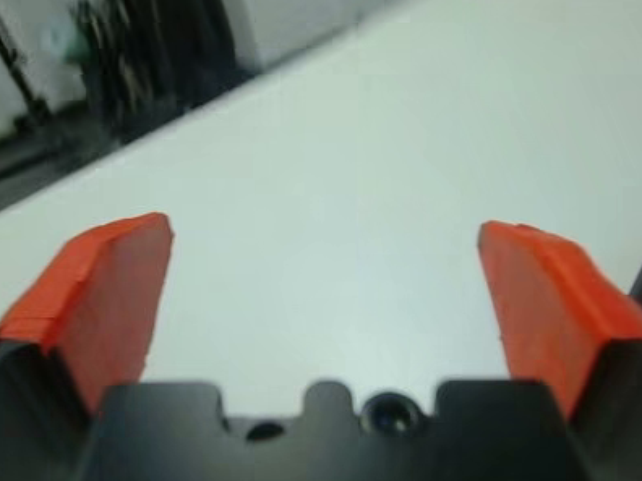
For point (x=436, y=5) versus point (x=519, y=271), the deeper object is point (x=436, y=5).
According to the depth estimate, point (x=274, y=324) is 29.6 centimetres from the camera.
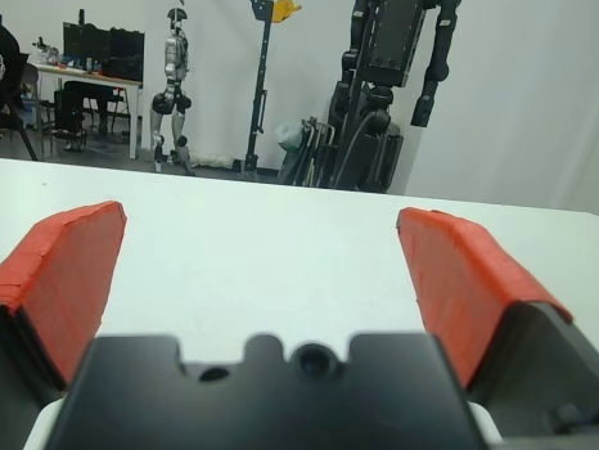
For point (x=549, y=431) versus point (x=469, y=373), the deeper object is point (x=469, y=373).
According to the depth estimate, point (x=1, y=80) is 207.0 centimetres from the camera.
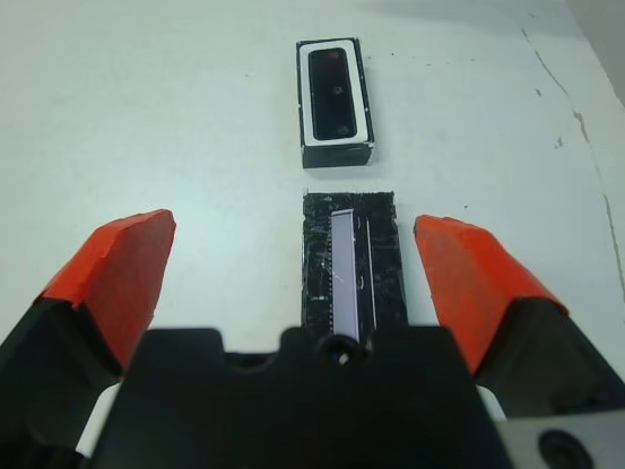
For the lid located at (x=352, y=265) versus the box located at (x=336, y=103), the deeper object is the box.
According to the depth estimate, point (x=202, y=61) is 31.6 centimetres from the camera.
